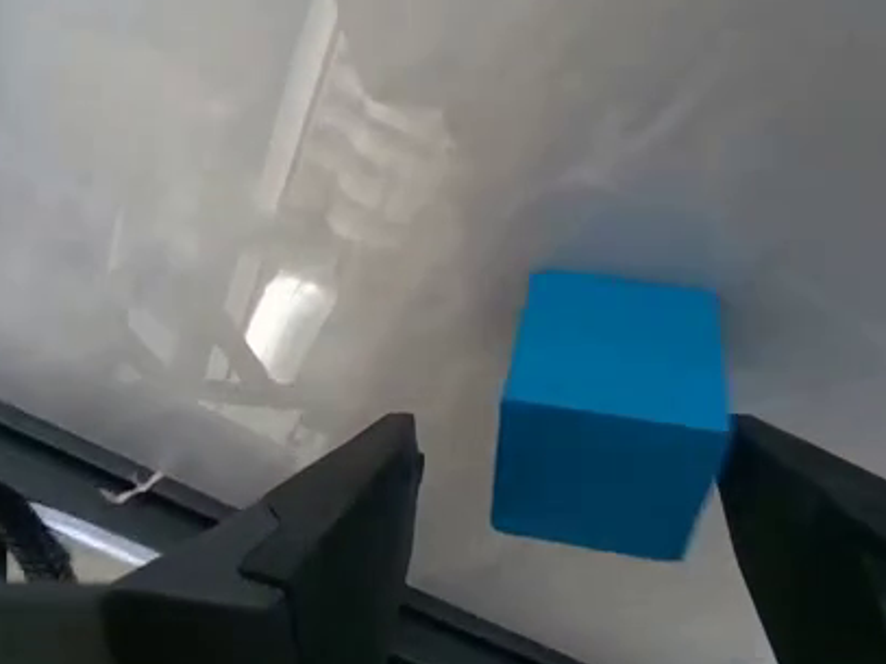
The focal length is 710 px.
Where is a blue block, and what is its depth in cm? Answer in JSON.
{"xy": [610, 414], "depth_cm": 8.7}
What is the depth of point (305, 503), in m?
0.075
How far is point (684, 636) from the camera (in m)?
0.172
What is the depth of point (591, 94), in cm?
9.5
